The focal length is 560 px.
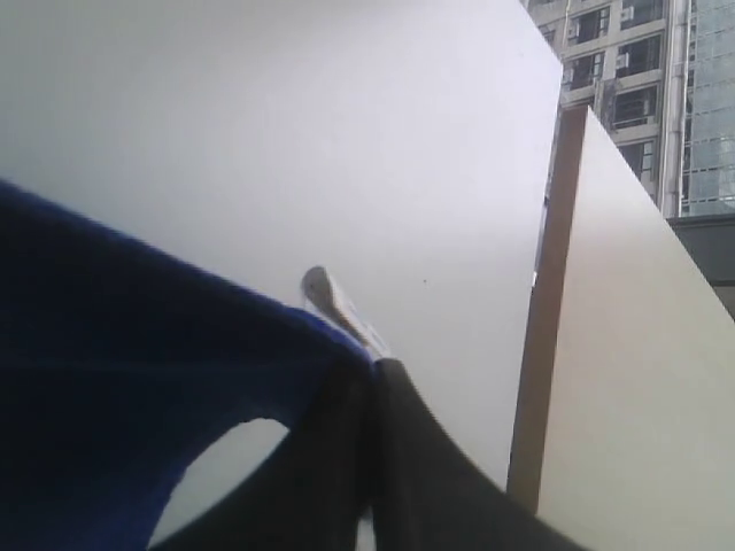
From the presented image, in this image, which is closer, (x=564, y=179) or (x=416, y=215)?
(x=416, y=215)

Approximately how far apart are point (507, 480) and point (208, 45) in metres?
0.289

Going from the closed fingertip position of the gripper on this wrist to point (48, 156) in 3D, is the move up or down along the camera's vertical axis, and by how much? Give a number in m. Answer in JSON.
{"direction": "up", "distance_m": 0.060}

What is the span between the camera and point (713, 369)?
2.459 ft

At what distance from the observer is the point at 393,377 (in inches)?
4.16

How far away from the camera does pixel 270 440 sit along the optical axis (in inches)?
8.52

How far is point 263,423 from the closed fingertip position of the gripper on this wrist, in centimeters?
10.6

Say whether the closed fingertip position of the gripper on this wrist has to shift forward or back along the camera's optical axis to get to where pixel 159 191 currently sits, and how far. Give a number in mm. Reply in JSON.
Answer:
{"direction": "forward", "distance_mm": 74}

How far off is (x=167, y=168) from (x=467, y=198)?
0.629 ft

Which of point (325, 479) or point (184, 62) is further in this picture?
point (184, 62)

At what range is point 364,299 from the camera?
26.3cm

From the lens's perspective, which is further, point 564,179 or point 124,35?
point 564,179

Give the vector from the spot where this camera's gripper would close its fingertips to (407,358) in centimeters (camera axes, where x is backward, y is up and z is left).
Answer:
(-16.1, -2.2, -2.1)

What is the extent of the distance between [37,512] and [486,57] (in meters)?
0.336

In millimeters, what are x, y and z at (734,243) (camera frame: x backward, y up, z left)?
(-1606, 19, -1034)

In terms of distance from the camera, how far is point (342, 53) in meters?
0.269

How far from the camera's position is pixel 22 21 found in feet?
0.551

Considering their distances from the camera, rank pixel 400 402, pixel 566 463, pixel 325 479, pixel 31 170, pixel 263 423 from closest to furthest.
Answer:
pixel 325 479 < pixel 400 402 < pixel 31 170 < pixel 263 423 < pixel 566 463

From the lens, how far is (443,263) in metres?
0.313

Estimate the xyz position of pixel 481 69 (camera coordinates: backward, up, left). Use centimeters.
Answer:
(-36.4, 11.6, -7.4)

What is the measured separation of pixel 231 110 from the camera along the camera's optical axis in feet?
0.718

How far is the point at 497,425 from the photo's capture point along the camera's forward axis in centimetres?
33.6

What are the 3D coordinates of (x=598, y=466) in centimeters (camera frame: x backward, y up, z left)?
(-46.0, -17.4, -18.7)

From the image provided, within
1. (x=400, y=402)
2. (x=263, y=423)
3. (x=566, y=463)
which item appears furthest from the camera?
(x=566, y=463)

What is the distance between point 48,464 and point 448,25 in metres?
0.299

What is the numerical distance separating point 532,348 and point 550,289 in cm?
5.0
